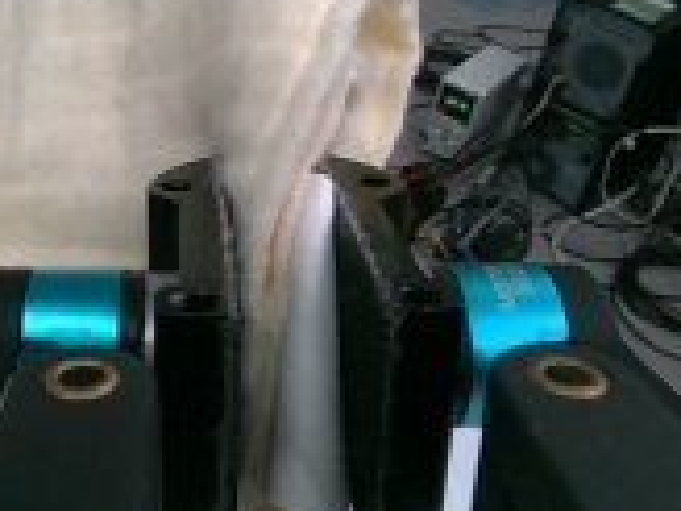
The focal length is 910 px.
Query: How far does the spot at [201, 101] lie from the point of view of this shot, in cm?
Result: 11.9
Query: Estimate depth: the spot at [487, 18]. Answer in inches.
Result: 88.4
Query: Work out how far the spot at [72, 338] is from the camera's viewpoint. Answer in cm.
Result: 7.8
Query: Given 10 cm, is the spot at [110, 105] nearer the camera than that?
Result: nope
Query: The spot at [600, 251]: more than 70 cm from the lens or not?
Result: yep
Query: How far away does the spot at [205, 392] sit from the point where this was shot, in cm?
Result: 7.8
